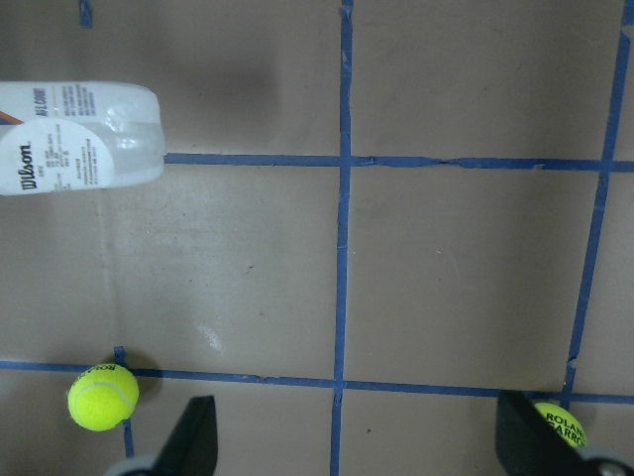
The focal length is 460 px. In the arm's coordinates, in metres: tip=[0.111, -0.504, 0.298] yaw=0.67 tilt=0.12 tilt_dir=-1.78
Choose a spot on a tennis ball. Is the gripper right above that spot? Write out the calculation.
Tennis ball: at (104, 394)
Going straight down, the gripper lands at: (359, 239)
Error right in the image ≈ -0.257 m
Error up in the image ≈ -0.149 m
Image right, in the arm's axes = (cos(yaw), sin(yaw)) = (cos(0.67), sin(0.67)) = (0.784, 0.621)
Image up, in the arm's axes = (-sin(yaw), cos(yaw)) = (-0.621, 0.784)
Move = error right · image right + error up · image up = -0.257 · (0.784, 0.621) + (-0.149) · (-0.621, 0.784) = (-0.109, -0.276) m
New position = tip + move = (0.111, -0.504) + (-0.109, -0.276) = (0.002, -0.780) m
Length of the move = √((-0.109)² + (-0.276)²) = 0.297 m
Lined up (within 0.02 m)? 0.297 ≥ 0.02, so no
